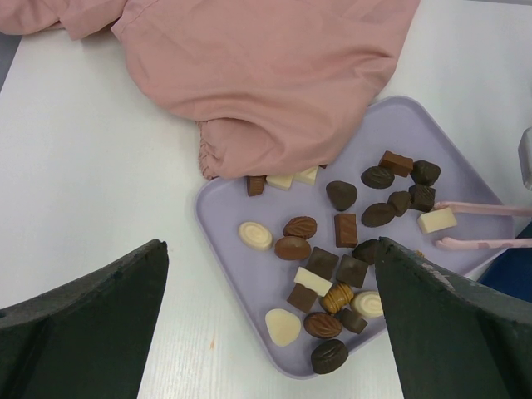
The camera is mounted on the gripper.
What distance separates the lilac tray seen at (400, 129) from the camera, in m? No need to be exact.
0.44m
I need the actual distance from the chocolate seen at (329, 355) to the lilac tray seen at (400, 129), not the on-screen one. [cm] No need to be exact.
28cm
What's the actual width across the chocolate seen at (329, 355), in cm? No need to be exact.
3cm
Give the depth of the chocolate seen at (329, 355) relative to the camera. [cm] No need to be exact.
32cm
